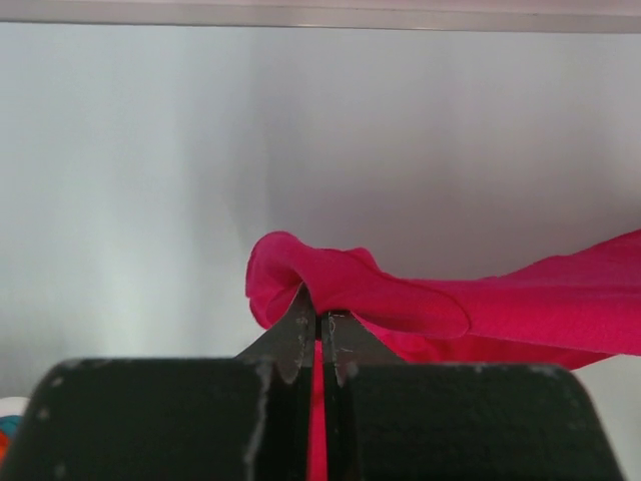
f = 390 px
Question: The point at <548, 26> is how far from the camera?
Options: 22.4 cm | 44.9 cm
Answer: 44.9 cm

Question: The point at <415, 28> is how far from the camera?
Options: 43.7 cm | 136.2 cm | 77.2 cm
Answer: 43.7 cm

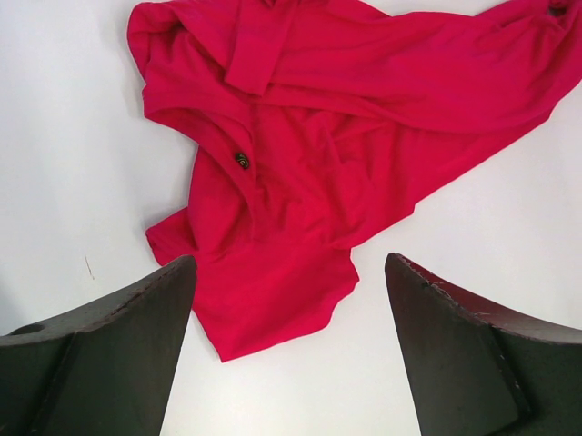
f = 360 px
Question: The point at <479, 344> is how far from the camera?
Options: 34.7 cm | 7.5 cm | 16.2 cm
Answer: 7.5 cm

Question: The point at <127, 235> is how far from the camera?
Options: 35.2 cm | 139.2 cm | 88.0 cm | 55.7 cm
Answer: 35.2 cm

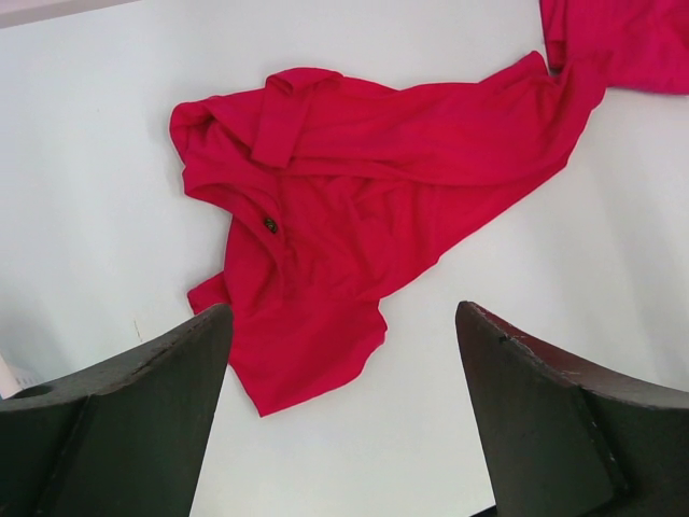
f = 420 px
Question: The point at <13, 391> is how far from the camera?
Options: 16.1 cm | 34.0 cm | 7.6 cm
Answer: 34.0 cm

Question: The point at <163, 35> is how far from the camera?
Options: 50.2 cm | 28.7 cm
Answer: 50.2 cm

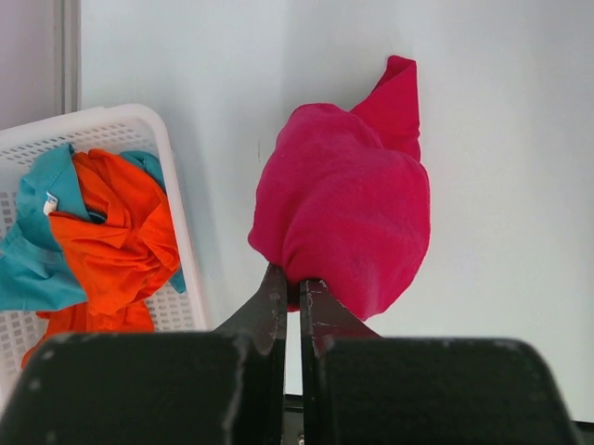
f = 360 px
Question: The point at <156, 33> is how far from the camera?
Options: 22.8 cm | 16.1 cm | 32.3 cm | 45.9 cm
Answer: 45.9 cm

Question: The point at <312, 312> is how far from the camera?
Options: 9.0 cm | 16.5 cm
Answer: 9.0 cm

